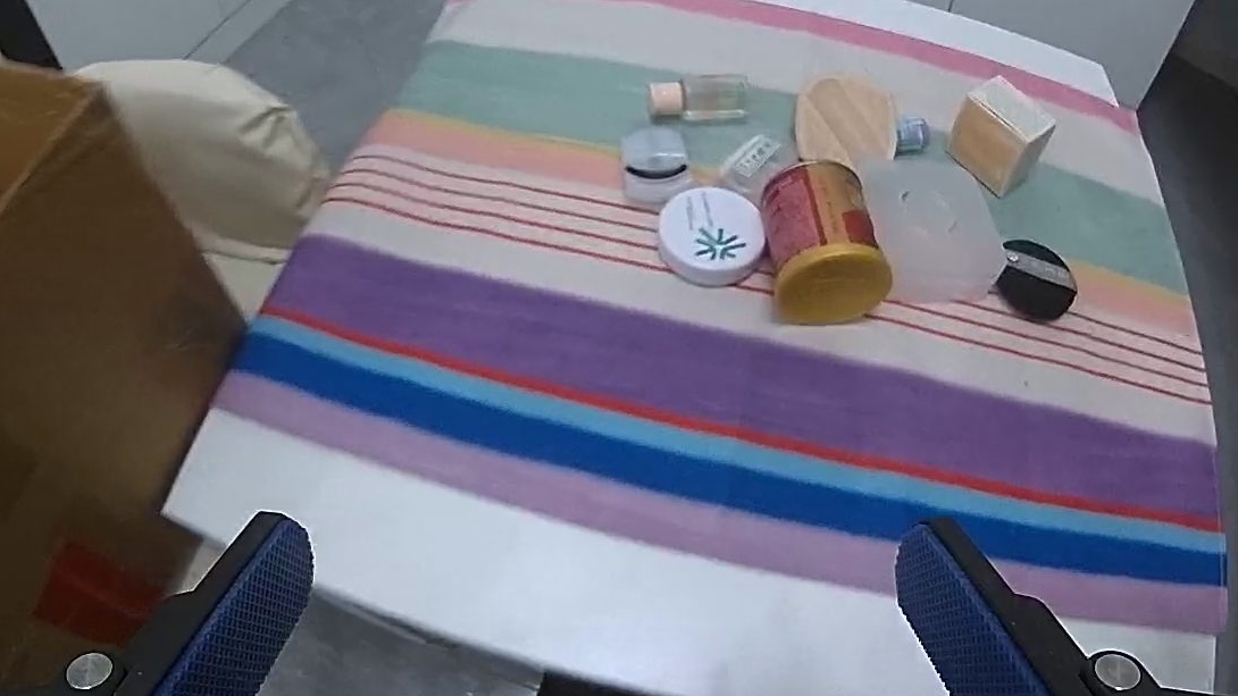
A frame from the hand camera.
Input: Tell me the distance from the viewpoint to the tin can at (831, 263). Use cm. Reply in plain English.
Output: About 29.8 centimetres.
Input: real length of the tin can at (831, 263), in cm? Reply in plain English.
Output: Maybe 7.9 centimetres.
